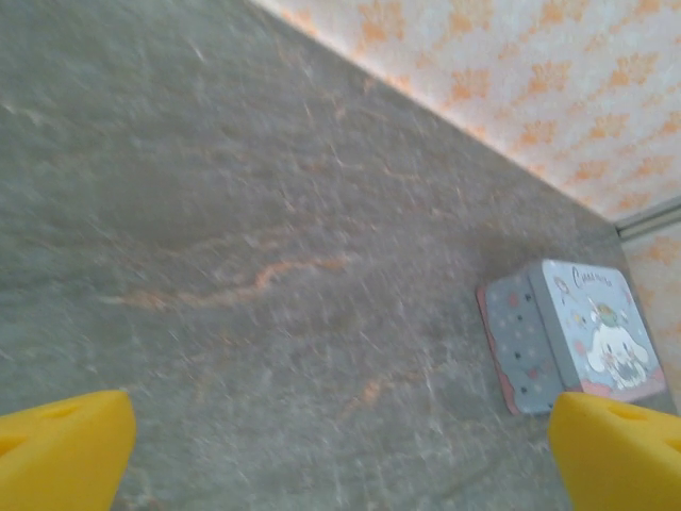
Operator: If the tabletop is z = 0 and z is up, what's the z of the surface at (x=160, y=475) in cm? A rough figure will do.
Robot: approximately 0 cm
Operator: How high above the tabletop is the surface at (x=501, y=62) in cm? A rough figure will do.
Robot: approximately 8 cm
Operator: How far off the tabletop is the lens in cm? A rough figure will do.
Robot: approximately 25 cm
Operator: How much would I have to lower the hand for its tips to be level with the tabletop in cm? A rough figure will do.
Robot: approximately 17 cm
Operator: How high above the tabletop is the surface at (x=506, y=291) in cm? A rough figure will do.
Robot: approximately 4 cm
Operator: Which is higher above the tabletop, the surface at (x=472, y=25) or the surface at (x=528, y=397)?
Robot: the surface at (x=472, y=25)
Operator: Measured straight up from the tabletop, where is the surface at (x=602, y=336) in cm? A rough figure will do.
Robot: approximately 8 cm
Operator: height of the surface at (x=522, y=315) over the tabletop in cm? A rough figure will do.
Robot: approximately 4 cm
